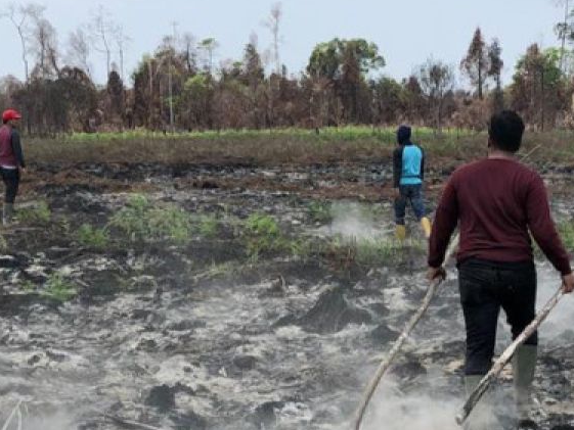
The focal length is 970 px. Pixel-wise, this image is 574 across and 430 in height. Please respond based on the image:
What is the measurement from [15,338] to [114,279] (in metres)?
1.97

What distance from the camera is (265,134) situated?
3504 cm

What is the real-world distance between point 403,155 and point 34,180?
34.3 ft

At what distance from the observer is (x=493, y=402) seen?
5.73 metres

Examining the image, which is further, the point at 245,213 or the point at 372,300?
the point at 245,213

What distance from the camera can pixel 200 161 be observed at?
80.2ft

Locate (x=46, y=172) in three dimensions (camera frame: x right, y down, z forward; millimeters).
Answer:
(-5238, -916, 22032)

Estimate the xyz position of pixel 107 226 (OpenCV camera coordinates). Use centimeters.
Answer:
(-220, 15, 1232)

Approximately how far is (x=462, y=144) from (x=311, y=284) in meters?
18.4

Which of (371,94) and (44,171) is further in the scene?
(371,94)

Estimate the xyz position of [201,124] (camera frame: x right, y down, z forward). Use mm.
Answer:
(-3383, -3603, 39636)

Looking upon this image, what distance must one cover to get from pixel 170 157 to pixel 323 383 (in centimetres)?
1974

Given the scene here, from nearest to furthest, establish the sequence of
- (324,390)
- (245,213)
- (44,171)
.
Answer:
(324,390) < (245,213) < (44,171)

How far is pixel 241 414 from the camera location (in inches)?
232

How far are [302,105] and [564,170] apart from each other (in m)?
19.5

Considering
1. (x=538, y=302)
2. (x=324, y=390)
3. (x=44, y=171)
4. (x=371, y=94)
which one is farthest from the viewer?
(x=371, y=94)

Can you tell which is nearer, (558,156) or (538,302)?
(538,302)

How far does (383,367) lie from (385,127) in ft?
107

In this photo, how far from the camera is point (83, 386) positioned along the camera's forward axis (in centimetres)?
651

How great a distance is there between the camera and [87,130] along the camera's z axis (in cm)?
4009

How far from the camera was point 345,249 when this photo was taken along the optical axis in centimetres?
1037

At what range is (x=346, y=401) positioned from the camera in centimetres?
602

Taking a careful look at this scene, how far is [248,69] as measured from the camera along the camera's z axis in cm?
4610
